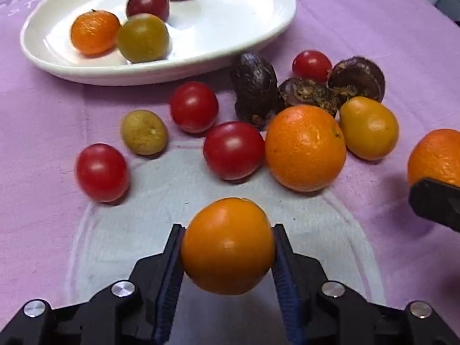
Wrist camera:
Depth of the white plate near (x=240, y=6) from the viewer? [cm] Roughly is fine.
28 cm
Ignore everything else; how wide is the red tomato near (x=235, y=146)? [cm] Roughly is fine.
3 cm
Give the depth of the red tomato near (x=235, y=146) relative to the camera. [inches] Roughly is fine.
6 in
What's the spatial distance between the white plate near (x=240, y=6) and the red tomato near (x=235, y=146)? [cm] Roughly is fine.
20 cm
